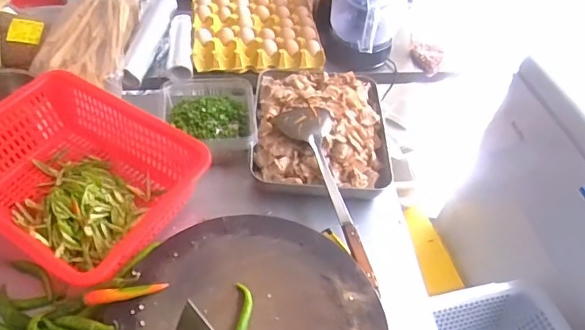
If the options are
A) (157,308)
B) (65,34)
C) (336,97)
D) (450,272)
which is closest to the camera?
(157,308)

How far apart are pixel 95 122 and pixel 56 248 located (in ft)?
0.75

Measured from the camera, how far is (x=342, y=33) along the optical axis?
43.84 inches

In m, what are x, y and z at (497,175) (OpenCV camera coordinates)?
(0.555, 0.028, 1.274)

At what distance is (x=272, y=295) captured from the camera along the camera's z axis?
2.011 ft

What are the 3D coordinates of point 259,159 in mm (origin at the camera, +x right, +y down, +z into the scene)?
(-56, -9, 792)

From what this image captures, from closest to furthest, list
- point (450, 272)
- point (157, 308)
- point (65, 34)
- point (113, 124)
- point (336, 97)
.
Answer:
point (157, 308), point (113, 124), point (336, 97), point (65, 34), point (450, 272)

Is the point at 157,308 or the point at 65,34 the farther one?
the point at 65,34

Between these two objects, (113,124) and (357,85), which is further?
(357,85)

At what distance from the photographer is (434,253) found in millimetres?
1329

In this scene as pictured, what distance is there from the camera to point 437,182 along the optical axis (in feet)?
5.06

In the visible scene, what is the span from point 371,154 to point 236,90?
0.28 meters

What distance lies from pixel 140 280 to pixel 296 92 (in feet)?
1.42

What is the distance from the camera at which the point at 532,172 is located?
1.13 m

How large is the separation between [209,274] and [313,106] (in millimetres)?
360

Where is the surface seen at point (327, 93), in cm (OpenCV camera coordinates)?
(6.6, -13.5, 89.1)

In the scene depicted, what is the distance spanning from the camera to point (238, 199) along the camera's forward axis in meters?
0.79

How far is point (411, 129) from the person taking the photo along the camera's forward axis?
1560mm

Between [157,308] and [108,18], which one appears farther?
[108,18]

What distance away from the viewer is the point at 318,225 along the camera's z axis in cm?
74.7

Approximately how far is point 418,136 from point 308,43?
61.7 cm

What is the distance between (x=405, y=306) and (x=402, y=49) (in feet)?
2.55

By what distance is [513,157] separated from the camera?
1.19m
